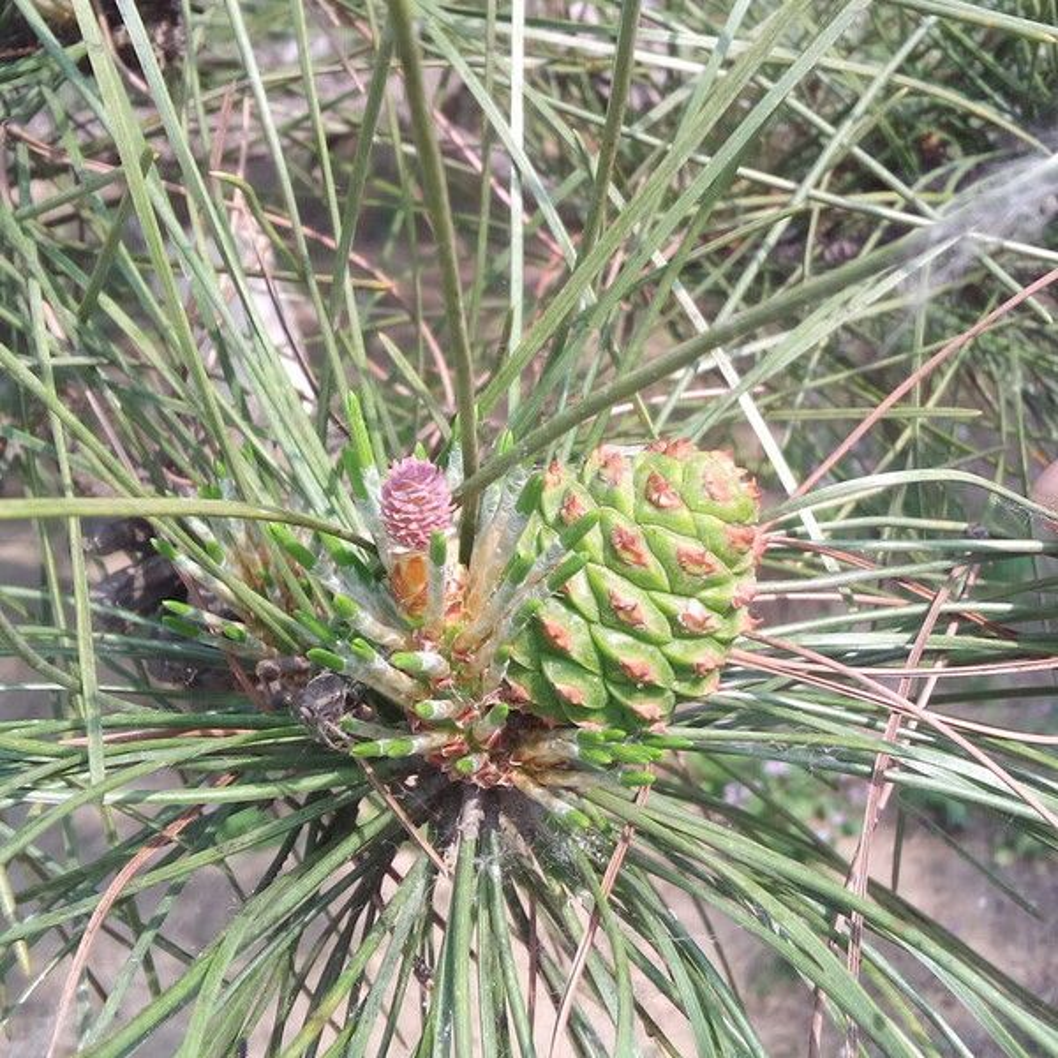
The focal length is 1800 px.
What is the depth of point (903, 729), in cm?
32.3
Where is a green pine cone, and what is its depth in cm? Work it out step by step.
Position in the image: (637, 586)
Endpoints: (573, 720), (704, 452)
Size in the image = sqrt((704 - 573)^2 + (720 - 452)^2) = 298 px
Physical size: about 4.8 cm
Distance = focal length * physical size / size in the image = 1800 * 4.8 / 298 = 29.0 cm
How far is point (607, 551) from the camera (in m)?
0.291
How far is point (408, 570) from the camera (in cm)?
29.6
